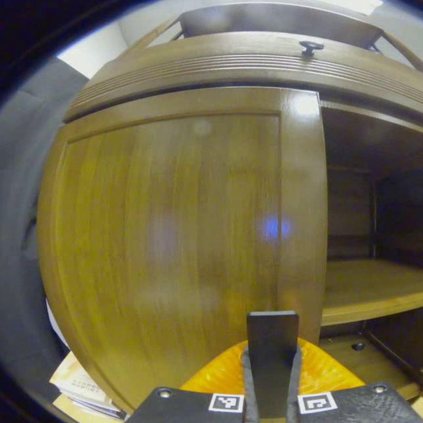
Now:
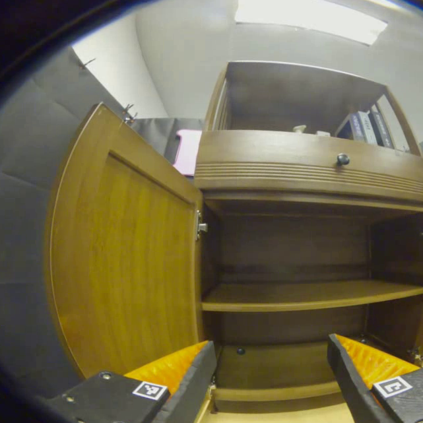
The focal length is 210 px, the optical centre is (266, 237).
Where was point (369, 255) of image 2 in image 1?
[375, 225]
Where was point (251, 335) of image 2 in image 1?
hidden
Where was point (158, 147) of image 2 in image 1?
hidden
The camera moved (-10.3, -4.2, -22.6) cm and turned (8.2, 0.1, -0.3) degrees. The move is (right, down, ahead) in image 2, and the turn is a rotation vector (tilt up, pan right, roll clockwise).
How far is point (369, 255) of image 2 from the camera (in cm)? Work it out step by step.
Match in image 1: (375, 225)
Lens distortion: too large to triangulate
Depth by eye ≈ 76.9 cm
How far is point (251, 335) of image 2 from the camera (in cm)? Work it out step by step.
Match in image 1: hidden, so can't triangulate
Depth by eye ≈ 69.7 cm
